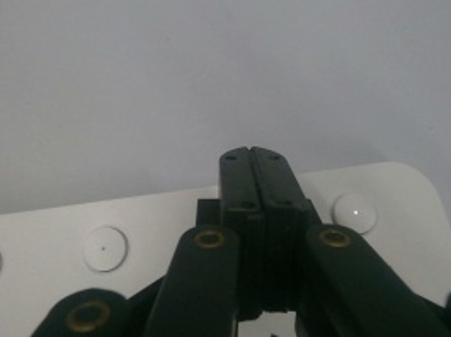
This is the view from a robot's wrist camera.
The camera sees the round button at pixel x=104, y=244 at a depth of 12 centimetres.
